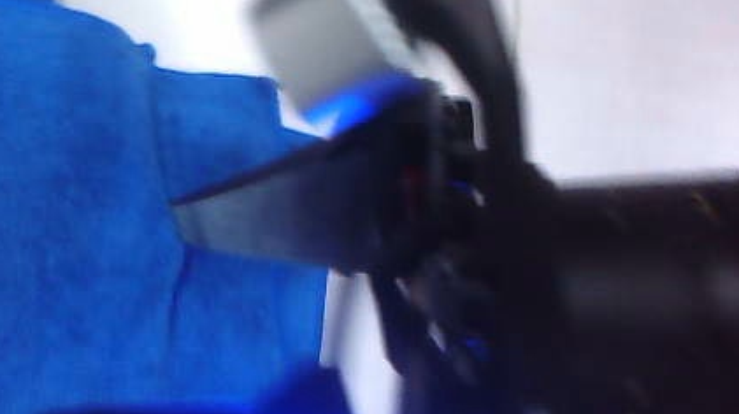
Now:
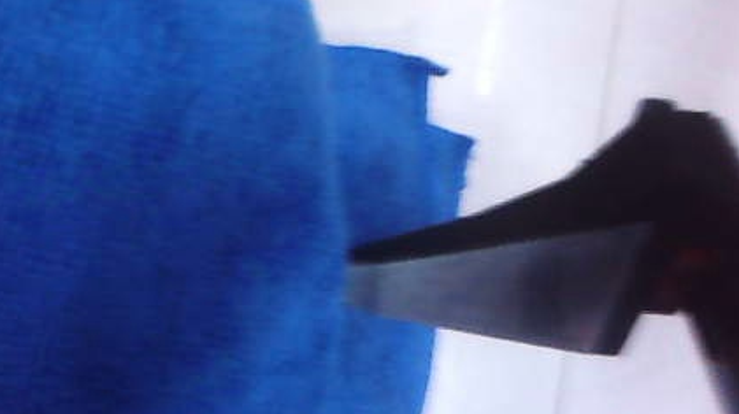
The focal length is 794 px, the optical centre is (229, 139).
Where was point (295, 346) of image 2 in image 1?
[135, 255]
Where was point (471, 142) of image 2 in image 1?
hidden
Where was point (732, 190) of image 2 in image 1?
[407, 108]
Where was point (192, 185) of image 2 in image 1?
[47, 140]
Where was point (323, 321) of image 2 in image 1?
[161, 241]
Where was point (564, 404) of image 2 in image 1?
hidden
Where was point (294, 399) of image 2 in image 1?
[137, 294]
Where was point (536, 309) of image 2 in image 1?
[309, 222]
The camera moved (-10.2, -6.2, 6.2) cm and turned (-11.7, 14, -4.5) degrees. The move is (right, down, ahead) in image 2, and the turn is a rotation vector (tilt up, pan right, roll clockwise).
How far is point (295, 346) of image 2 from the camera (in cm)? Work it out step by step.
Match in image 1: (135, 255)
Lens distortion: small
Corrected for the turn = (135, 255) rotated by (11.7, -14, 4.5) degrees = (-74, 77)
Shift in x = -74 - 295 = -369 px
Pixels from centre = -74 - 229 = -303 px
Depth = (focal length * move right - pixels from centre * move ahead) / shift = (794 * (-10.2) - (-303) * 6.2) / (-369) = (-8098.8 - (-1878.6)) / (-369) = -6220.2 / (-369) = 16.9 cm
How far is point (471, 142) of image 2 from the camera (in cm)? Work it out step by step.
Match in image 1: hidden, so can't triangulate
Depth: about 25.1 cm
